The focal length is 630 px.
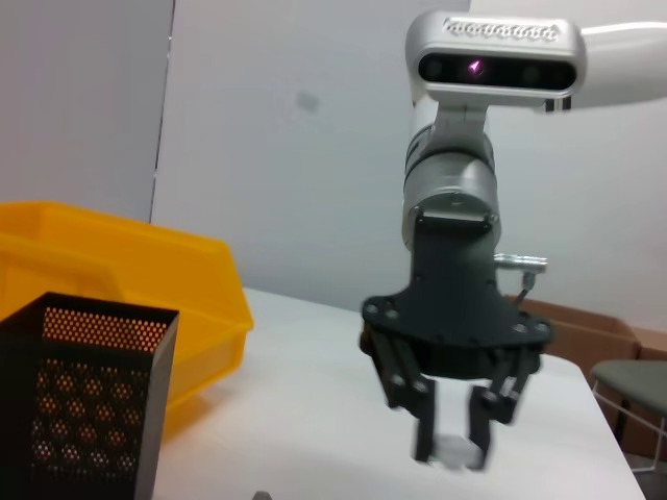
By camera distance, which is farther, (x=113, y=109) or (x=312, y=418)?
(x=113, y=109)

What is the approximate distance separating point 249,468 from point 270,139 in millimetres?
576

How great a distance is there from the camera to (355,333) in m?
0.733

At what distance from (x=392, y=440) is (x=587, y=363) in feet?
7.336

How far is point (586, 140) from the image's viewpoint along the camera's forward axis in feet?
8.876

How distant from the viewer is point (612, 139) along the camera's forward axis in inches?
106.47

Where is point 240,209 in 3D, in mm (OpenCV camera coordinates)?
(-125, -63, 920)

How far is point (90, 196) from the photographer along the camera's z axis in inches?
30.06

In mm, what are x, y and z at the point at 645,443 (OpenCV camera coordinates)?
(1220, 729, 2452)

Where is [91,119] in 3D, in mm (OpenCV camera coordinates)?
(-271, -155, 737)

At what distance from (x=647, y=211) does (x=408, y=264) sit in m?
2.264

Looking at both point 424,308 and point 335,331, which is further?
point 335,331

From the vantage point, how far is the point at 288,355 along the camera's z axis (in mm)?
627

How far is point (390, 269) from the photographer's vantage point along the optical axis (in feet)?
3.068

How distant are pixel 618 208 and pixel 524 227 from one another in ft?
1.330

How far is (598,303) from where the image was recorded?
285.2cm

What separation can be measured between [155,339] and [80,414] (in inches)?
2.75

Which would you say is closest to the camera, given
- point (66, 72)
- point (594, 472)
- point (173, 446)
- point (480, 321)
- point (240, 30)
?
point (480, 321)

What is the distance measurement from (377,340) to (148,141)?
25.75 inches

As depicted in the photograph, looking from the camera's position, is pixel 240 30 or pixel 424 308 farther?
pixel 240 30

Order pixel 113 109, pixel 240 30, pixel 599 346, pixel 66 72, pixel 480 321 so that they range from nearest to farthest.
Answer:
pixel 480 321 < pixel 66 72 < pixel 113 109 < pixel 240 30 < pixel 599 346

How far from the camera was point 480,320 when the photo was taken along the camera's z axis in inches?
12.36

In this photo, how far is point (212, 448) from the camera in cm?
43.0
